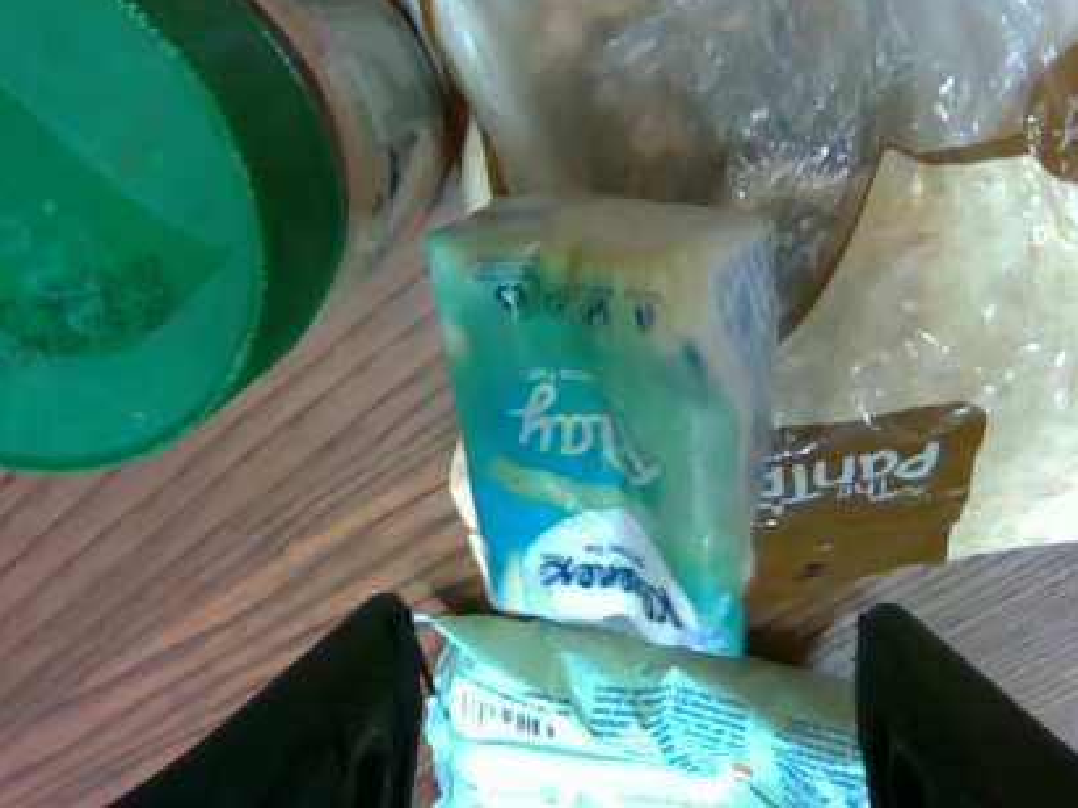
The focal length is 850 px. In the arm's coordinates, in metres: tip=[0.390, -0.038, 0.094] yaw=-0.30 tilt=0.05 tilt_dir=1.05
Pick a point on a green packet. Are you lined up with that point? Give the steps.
Green packet: at (588, 717)
Where the gripper would land: (656, 485)
Gap right in the picture ≈ -0.015 m
Gap up in the picture ≈ -0.093 m
Picture right, in the arm's axes = (cos(yaw), sin(yaw)) = (cos(-0.30), sin(-0.30)) = (0.955, -0.296)
Picture up, in the arm's axes = (-sin(yaw), cos(yaw)) = (0.296, 0.955)
Move = gap right · picture right + gap up · picture up = -0.015 · (0.955, -0.296) + (-0.093) · (0.296, 0.955) = (-0.042, -0.084) m
Goal = tip + move = (0.390, -0.038) + (-0.042, -0.084) = (0.348, -0.122) m
Length of the move = √((-0.042)² + (-0.084)²) = 0.094 m
Lined up (within 0.02 m)? 0.094 ≥ 0.02, so no
